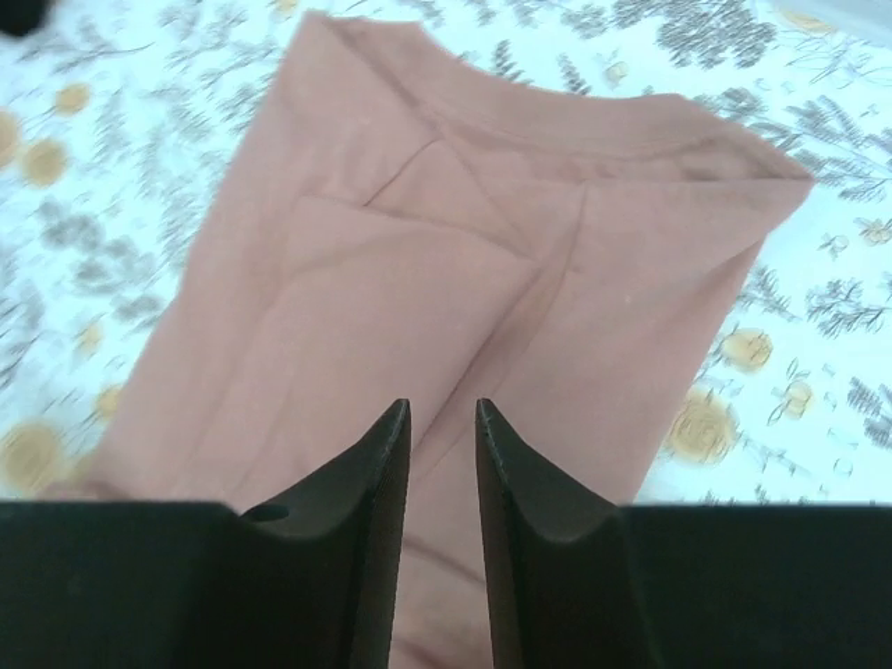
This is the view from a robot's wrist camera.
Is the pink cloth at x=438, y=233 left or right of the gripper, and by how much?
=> 0.3 cm left
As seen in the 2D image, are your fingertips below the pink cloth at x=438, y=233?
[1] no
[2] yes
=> [2]
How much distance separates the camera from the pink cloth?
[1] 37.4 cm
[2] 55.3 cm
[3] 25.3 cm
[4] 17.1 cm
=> [3]
